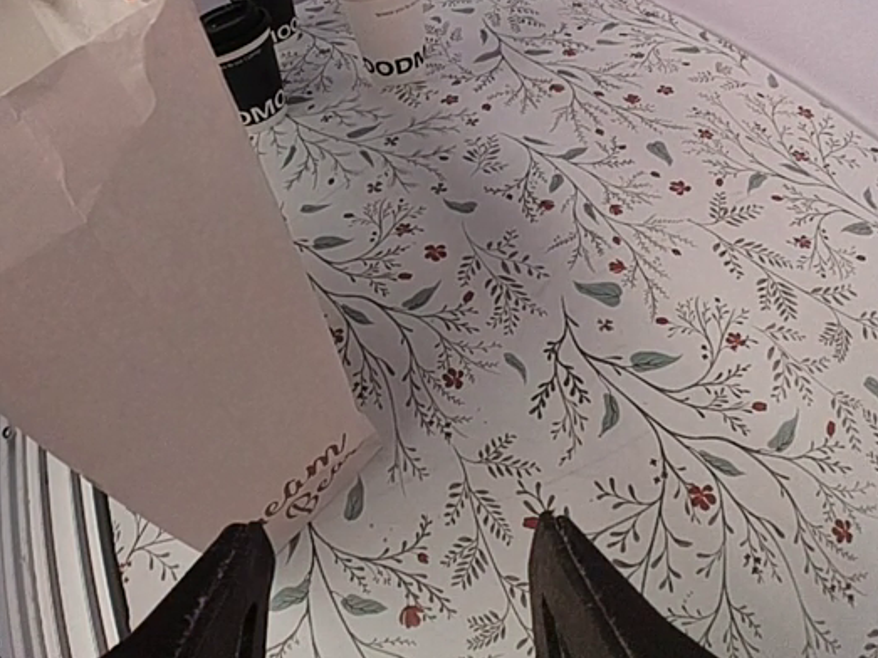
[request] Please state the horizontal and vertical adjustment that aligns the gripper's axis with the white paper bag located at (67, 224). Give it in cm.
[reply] left: 8.6 cm / up: 3.7 cm
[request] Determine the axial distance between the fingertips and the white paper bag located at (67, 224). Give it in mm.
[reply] 63 mm
